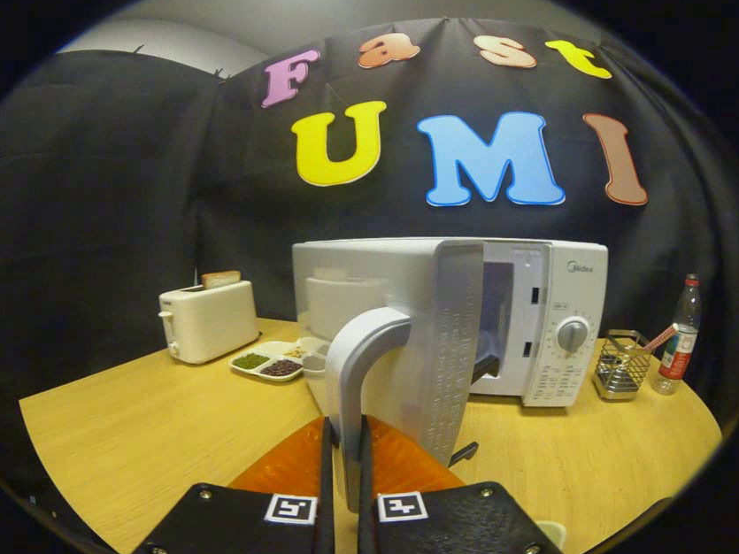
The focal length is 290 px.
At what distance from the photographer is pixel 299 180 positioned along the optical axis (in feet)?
2.60

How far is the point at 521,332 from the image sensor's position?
12.32 inches

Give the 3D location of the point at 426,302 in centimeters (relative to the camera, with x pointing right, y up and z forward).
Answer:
(2.4, -1.2, 12.1)

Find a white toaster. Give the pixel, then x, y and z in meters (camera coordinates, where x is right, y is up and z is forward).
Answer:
[209, 321], at (-0.304, -0.092, 0.485)

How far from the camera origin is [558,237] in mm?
558

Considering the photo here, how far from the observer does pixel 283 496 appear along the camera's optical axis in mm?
57

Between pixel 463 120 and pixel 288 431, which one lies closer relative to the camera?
pixel 288 431

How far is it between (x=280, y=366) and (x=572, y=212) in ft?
2.35

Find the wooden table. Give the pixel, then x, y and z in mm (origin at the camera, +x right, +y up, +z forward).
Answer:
(127, 418), at (-365, -234, 269)

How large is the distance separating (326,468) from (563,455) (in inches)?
11.56

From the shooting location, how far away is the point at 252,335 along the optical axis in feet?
1.96

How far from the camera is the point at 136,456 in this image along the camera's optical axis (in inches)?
7.68

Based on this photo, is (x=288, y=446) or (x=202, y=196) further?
(x=202, y=196)

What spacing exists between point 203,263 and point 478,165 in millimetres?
949

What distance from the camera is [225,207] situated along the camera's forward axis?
882 mm

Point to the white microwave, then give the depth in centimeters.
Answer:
(550, 329), 27.6 centimeters

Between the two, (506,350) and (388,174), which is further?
(388,174)

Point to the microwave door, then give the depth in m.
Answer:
[432, 346], 0.121 m

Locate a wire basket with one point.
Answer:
[619,365]

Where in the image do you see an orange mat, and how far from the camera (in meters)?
(295, 467), 0.080 meters

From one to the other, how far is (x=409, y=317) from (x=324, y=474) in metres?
0.08

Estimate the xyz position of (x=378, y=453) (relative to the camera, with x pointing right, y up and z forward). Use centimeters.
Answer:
(0.5, -7.9, 9.4)

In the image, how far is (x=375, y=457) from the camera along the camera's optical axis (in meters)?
0.09
